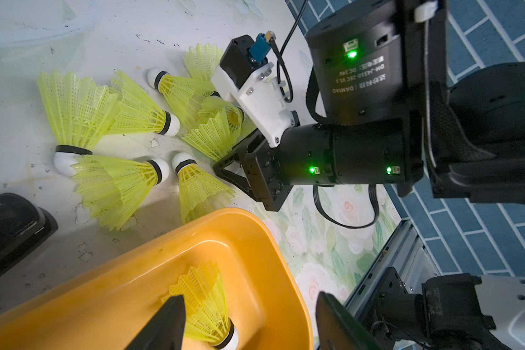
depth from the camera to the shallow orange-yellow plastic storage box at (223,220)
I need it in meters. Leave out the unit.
0.214
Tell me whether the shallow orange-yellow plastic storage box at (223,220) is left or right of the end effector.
left
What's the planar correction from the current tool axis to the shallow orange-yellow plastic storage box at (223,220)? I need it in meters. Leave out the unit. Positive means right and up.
[-0.027, -0.045]
